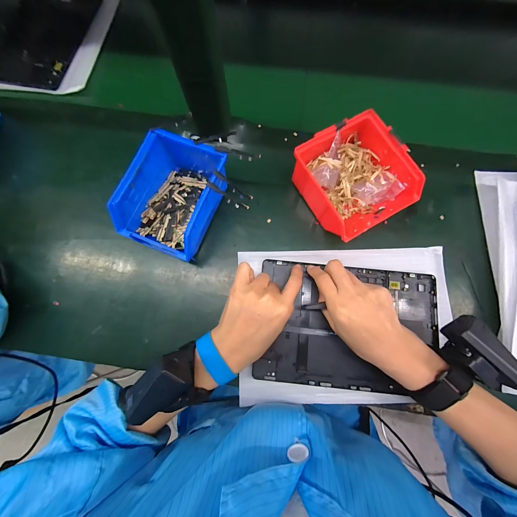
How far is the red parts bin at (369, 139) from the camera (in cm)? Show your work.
Endpoints: (309, 207), (407, 146)
Actual size ~ 15.8 cm
Size in pixels = sqrt((407 - 309)**2 + (207 - 146)**2) = 115 px
Focal length ~ 220 px
Depth = focal length * actual size / size in pixels = 220 * 15.8 / 115 = 30.2 cm
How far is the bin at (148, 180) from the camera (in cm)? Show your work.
Endpoints: (192, 141), (144, 245)
Actual size ~ 15.4 cm
Size in pixels = sqrt((192 - 144)**2 + (245 - 141)**2) = 115 px
Depth = focal length * actual size / size in pixels = 220 * 15.4 / 115 = 29.5 cm
